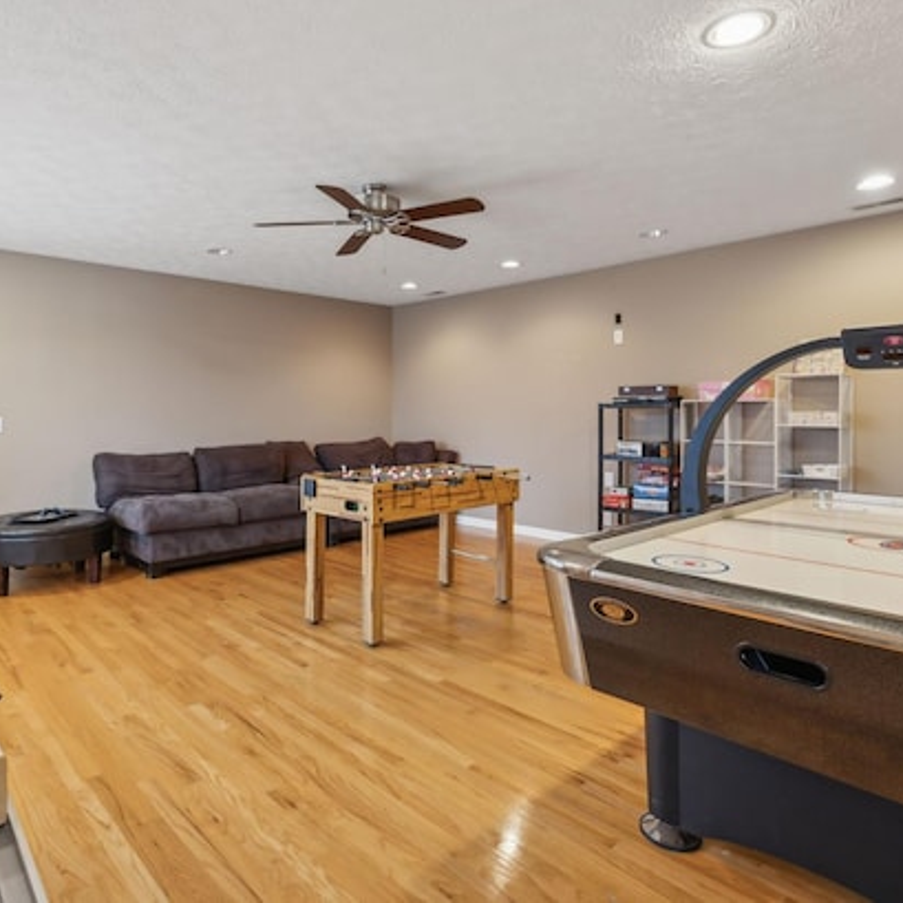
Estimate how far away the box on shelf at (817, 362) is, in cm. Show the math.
Edges: (788, 370), (844, 361)
True span ~ 38.2 cm
Span in the image = sqrt((844 - 788)**2 + (370 - 361)**2) = 57 px
Focal length ~ 640 px
Depth = focal length * true span / span in the image = 640 * 38.2 / 57 = 428.9 cm
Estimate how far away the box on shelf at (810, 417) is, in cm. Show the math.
Edges: (786, 419), (840, 419)
True span ~ 36.4 cm
Span in the image = 840 - 786 = 54 px
Depth = focal length * true span / span in the image = 640 * 36.4 / 54 = 431.4 cm
